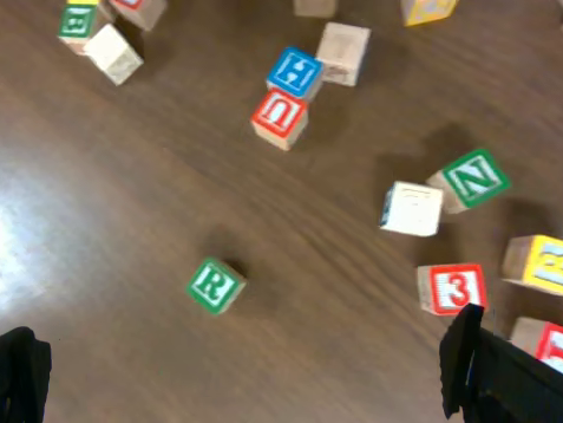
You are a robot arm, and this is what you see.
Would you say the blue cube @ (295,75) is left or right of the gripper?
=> The side of the gripper that the blue cube @ (295,75) is on is the right.
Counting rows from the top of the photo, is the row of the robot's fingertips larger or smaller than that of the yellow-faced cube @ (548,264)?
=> The row number is larger for the robot's fingertips.
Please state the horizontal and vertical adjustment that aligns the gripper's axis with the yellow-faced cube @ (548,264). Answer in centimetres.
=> Aligning the claw with the yellow-faced cube @ (548,264) in the end effector's frame takes 19.1 cm to the right and 5.1 cm down.
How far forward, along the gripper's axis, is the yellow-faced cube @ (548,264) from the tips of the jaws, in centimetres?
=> Projected onto the approach axis, the distance from the fingertips to the yellow-faced cube @ (548,264) comes to 12.1 cm.
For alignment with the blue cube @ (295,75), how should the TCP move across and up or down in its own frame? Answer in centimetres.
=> The alignment correction needed for the blue cube @ (295,75) in the gripper frame is 4.9 cm to the right and 4.6 cm up.
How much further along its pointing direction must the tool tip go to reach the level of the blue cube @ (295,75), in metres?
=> Along the tool axis, the blue cube @ (295,75) sits beyond the tool tip by 0.219 m.
